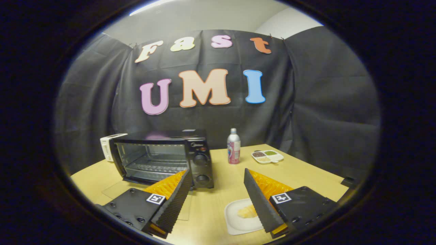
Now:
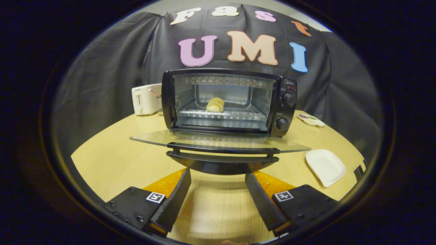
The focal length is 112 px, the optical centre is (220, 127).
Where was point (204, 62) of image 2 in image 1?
[161, 110]
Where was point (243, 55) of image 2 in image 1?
[194, 99]
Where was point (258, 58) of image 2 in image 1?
[209, 100]
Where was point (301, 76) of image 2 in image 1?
[258, 108]
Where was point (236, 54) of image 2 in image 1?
[187, 99]
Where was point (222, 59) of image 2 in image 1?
[176, 106]
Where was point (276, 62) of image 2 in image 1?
[228, 100]
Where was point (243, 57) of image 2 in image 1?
[194, 102]
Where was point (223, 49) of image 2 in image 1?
[177, 94]
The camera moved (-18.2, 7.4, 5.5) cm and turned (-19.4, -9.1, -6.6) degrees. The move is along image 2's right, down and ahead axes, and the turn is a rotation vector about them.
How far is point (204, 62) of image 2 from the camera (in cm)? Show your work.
Same point in image 1: (161, 110)
Lens distortion: too large to triangulate
Depth ≈ 63.9 cm
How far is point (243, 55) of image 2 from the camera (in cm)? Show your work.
Same point in image 1: (194, 99)
Lens distortion: too large to triangulate
Depth ≈ 58.5 cm
